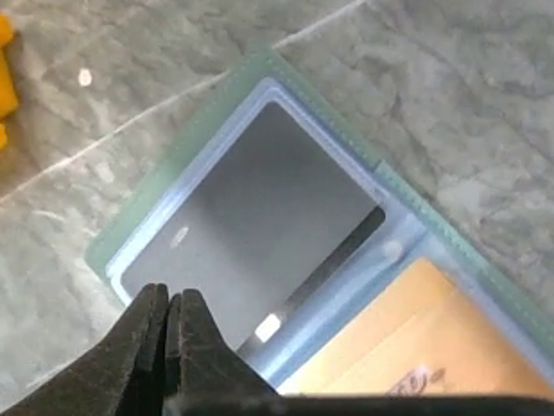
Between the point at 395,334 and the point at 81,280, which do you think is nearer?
the point at 395,334

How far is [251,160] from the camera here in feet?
0.765

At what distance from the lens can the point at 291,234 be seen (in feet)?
0.740

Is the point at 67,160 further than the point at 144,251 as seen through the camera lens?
Yes

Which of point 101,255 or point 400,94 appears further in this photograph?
point 101,255

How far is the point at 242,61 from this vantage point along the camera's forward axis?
0.241 m

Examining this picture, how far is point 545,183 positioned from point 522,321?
0.038 meters

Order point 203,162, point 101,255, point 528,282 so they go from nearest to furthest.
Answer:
point 528,282, point 203,162, point 101,255

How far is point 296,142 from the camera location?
227 millimetres

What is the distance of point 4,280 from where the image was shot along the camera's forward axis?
0.285 m

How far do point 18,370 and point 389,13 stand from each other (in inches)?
7.74

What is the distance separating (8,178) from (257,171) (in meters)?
0.120

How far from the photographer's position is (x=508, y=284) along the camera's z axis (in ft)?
0.661

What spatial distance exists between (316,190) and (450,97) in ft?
0.157

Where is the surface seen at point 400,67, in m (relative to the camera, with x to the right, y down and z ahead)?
(0.037, -0.043, 0.220)

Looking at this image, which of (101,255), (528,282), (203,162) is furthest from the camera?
(101,255)

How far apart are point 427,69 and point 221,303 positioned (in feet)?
0.325

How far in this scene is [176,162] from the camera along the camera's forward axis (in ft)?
0.801

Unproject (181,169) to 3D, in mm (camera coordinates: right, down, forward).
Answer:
(-33, -13, 242)

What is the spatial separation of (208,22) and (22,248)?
0.119 metres

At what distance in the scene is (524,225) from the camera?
20.2 cm

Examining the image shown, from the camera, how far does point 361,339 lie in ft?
0.705

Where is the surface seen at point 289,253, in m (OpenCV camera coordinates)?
(0.003, 0.015, 0.226)
